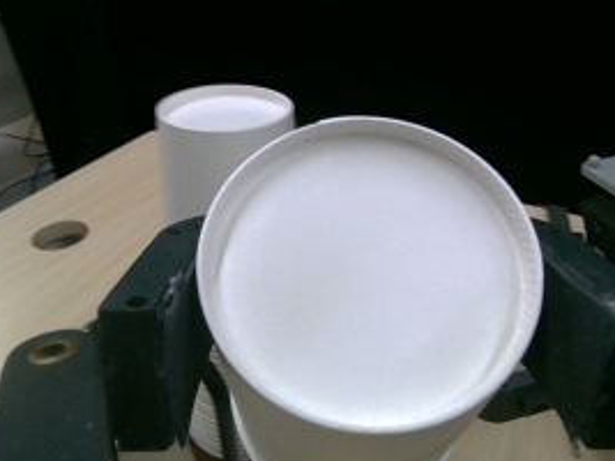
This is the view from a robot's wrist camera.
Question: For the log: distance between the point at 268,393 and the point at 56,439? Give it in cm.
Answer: 2.7 cm

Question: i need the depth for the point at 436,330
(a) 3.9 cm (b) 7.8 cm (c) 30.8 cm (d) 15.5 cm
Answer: (b)

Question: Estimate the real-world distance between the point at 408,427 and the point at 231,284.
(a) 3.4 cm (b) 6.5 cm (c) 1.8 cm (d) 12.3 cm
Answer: (a)

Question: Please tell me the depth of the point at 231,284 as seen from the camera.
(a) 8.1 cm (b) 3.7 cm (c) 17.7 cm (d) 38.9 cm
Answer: (a)

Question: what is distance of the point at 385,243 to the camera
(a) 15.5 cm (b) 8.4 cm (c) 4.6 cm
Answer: (b)

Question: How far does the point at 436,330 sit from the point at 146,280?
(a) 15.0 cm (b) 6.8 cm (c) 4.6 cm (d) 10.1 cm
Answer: (c)

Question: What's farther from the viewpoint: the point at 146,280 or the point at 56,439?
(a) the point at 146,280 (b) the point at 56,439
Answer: (a)

